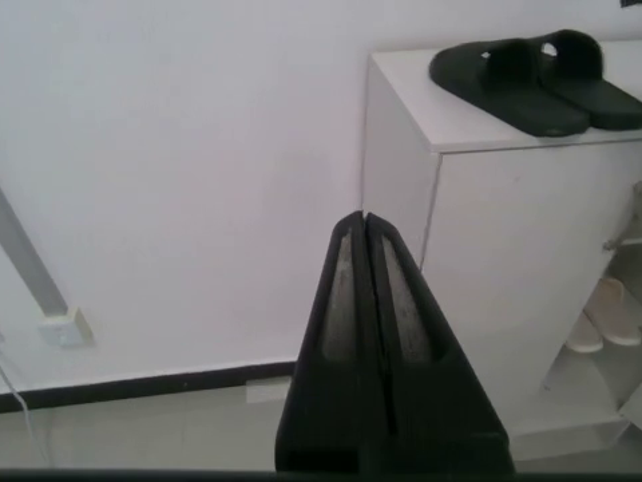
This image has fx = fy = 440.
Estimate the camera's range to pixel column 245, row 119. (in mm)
699 mm
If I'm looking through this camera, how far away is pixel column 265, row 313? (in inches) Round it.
38 in
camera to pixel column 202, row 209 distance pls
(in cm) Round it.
78 cm
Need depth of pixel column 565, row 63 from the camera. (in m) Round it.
0.53 m
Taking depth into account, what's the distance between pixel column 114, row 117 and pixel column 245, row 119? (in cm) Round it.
20 cm
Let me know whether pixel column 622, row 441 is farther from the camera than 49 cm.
yes
